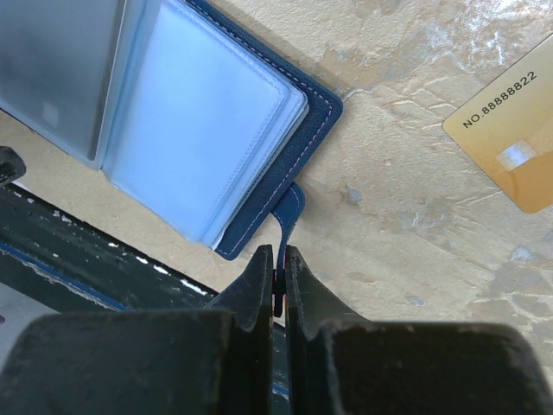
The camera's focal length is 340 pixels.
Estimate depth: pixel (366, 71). 4.8in
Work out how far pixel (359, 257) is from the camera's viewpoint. 6.7in
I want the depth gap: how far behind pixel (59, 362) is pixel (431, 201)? 4.4in
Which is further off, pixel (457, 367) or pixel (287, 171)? pixel (287, 171)
